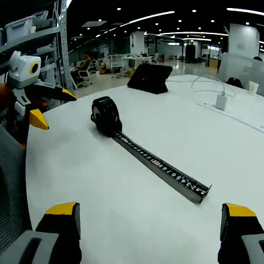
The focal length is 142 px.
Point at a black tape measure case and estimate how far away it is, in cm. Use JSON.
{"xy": [107, 115], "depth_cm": 30.7}
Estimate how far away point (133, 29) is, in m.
4.768
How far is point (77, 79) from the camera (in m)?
3.619
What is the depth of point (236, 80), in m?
0.912
